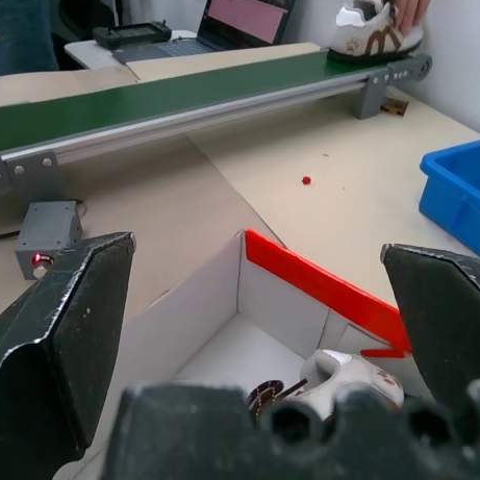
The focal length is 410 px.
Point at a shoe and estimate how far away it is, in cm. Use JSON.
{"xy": [367, 38], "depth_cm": 55.5}
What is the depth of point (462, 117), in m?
0.607
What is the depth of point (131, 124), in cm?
39.6
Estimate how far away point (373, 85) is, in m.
0.570
